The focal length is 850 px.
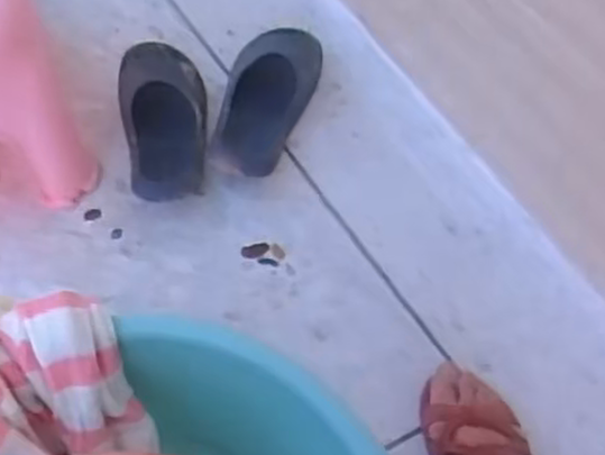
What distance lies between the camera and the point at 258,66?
3.208 feet

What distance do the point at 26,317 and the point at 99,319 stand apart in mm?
44

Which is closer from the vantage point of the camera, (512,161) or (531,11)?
(531,11)

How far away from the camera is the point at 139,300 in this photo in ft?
2.84

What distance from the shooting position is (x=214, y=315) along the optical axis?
885 mm

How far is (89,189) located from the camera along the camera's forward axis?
0.94 meters

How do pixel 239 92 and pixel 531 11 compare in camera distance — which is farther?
pixel 239 92

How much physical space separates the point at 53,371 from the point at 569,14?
58.9 centimetres

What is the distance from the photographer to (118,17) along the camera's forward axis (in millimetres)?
1126

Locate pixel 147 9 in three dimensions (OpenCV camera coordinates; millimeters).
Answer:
(-208, -291, 1142)

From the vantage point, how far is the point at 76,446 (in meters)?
0.52

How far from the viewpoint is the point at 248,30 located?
1122mm

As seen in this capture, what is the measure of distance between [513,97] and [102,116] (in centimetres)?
46.6

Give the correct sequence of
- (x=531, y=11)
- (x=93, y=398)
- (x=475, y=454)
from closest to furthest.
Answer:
1. (x=93, y=398)
2. (x=475, y=454)
3. (x=531, y=11)

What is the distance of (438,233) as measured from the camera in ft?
3.23

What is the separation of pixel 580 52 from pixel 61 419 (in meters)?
0.59

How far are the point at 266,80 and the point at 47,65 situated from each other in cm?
25.2

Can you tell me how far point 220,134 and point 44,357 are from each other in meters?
0.51

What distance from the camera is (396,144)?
1051mm

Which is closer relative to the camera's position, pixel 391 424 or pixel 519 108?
pixel 391 424

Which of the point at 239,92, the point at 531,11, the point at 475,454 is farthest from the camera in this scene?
the point at 239,92

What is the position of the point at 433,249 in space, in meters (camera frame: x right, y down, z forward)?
(0.148, 0.026, 0.973)

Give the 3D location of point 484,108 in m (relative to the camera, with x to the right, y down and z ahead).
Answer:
(0.205, -0.134, 0.994)
